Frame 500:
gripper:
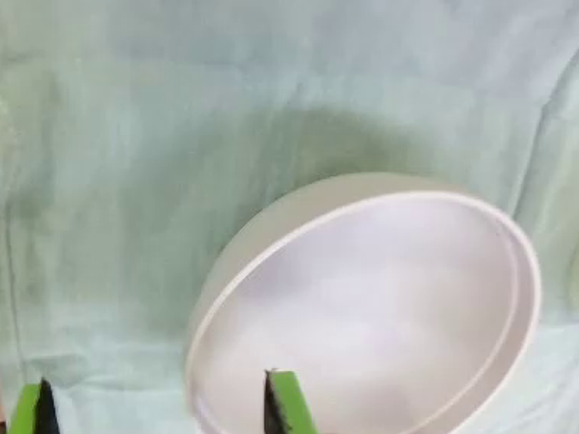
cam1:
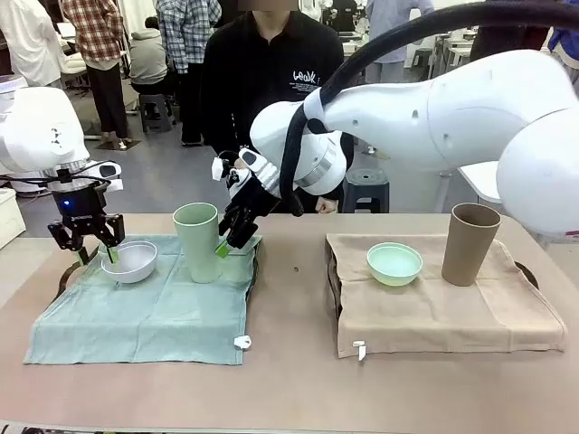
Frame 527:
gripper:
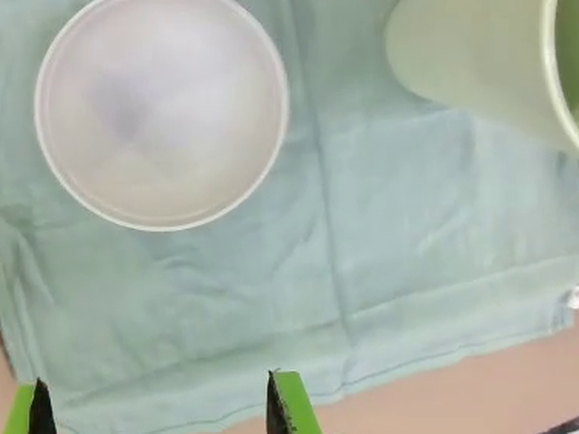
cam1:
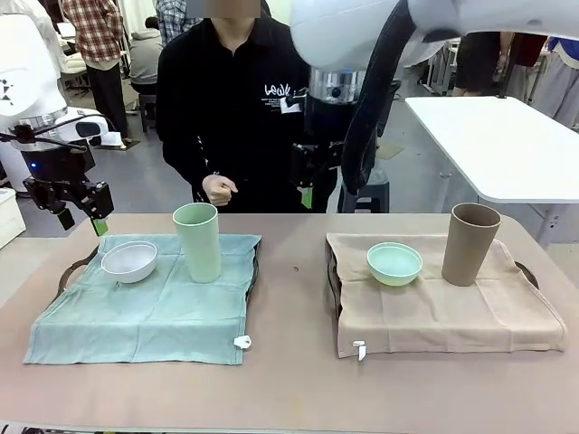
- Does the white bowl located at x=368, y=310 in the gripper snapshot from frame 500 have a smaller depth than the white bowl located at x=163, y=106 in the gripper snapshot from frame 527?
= Yep.
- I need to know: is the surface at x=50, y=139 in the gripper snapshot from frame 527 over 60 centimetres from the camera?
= Nope.
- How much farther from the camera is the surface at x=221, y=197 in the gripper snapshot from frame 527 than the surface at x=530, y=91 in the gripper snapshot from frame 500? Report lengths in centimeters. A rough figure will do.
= 9
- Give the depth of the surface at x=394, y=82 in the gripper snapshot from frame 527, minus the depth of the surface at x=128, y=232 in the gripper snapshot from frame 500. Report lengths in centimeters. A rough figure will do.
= 14
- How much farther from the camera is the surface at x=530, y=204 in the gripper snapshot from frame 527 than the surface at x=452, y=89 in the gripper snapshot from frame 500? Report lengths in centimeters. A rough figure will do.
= 17
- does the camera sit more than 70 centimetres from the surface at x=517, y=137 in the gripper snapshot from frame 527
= Nope.
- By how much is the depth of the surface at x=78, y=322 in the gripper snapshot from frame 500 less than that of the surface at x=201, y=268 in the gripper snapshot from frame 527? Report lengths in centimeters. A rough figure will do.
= 14
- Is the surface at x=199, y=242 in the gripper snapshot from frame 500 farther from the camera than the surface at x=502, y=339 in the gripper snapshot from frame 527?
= Nope.
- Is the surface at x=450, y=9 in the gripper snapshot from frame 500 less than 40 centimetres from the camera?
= Yep.
